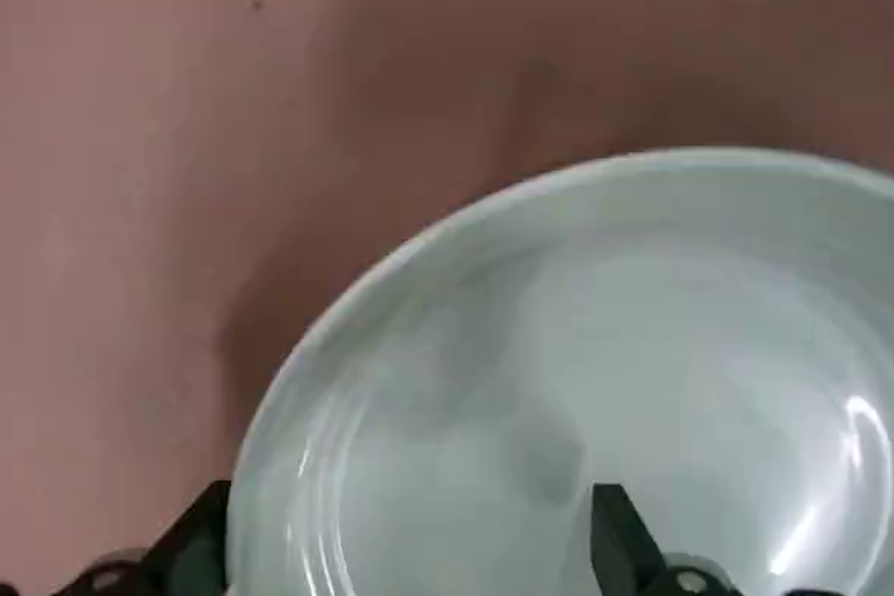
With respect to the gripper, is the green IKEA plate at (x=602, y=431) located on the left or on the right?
Right
